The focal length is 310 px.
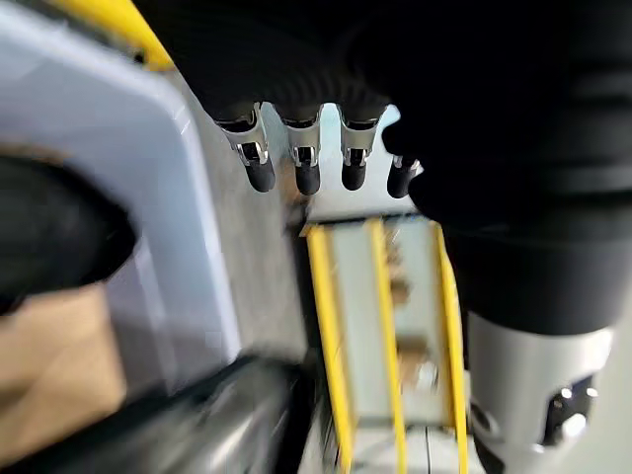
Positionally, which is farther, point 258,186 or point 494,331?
point 258,186

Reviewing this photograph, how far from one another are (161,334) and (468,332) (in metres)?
0.361

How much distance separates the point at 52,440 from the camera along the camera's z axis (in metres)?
0.146

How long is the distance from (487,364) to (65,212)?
351mm

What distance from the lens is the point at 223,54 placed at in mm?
76

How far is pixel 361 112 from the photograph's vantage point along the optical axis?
0.122m

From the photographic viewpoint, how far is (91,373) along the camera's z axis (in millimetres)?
282

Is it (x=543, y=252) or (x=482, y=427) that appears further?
(x=482, y=427)

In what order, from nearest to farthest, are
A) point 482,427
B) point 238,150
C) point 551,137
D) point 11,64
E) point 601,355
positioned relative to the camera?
point 551,137
point 601,355
point 482,427
point 238,150
point 11,64

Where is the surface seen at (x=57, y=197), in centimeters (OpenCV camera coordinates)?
(-23.8, -5.1, 27.8)

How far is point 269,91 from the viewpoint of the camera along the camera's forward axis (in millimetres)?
88

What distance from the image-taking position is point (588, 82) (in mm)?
47

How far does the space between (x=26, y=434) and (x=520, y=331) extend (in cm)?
32.3

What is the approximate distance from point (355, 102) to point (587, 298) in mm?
75

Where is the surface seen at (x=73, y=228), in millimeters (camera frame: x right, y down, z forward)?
(-232, -25, 289)

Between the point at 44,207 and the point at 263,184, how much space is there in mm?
228

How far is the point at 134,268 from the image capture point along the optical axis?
352mm

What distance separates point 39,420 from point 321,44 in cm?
32.1

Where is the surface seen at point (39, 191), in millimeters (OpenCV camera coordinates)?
(-243, -55, 265)

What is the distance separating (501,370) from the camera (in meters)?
0.080

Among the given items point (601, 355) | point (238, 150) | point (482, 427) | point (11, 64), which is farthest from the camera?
point (11, 64)

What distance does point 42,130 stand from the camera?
285 millimetres

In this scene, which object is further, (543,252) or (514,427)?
(514,427)
